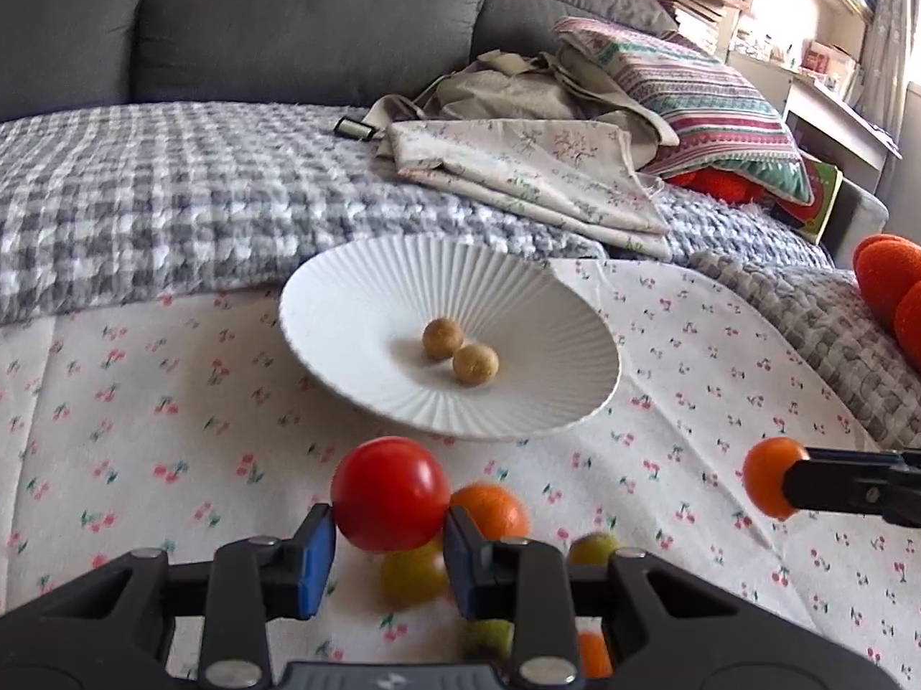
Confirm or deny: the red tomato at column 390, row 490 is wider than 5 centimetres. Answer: no
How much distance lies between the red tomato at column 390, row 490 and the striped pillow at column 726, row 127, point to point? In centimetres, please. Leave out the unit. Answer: 76.6
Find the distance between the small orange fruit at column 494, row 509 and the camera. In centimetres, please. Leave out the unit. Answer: 22.4
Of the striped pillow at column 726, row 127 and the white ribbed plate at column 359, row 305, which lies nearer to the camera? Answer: white ribbed plate
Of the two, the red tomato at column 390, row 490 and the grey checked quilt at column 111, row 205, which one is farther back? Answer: grey checked quilt
